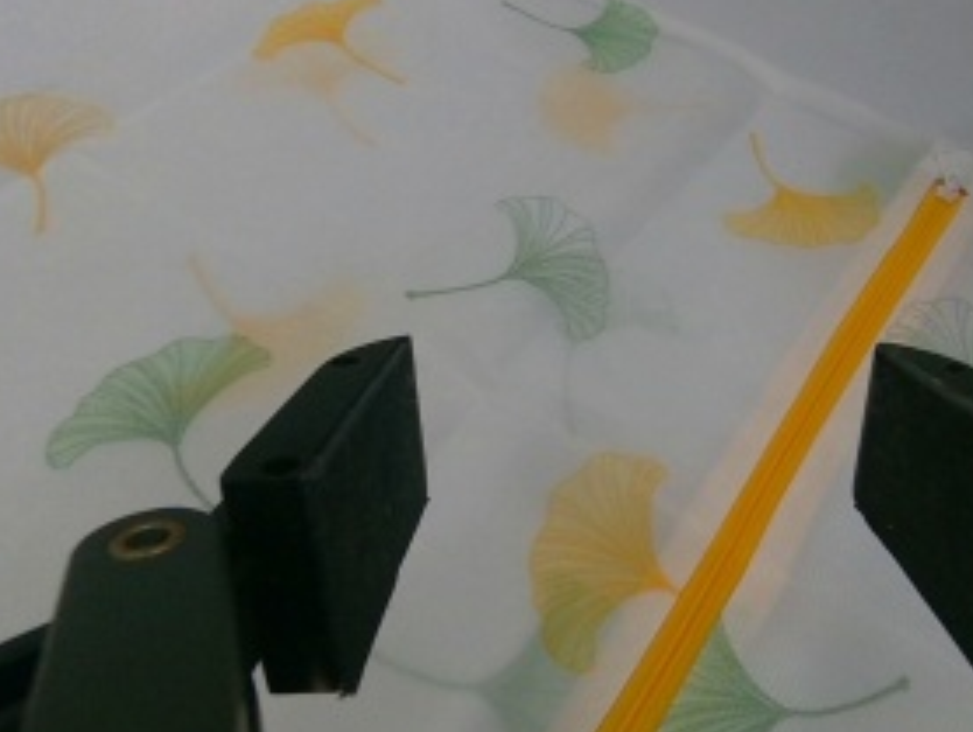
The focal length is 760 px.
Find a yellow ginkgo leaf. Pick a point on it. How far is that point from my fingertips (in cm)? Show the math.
Where the fingertips would meet: at (625, 380), depth ≈ 10.8 cm
Yellow ginkgo leaf: at (593, 562), depth ≈ 18.1 cm
Forward = object depth - fingertip depth = 18.1 - 10.8 = 7.3 cm
Right of the fingertips ≈ -0.4 cm
Down from the fingertips ≈ 4.0 cm
Distance = sqrt(forward^2 + right^2 + down^2) = sqrt(7.3^2 + (-0.4)^2 + 4.0^2) = 8.3 cm
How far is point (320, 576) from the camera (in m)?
0.076
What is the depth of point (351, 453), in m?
0.083
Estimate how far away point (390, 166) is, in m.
0.246
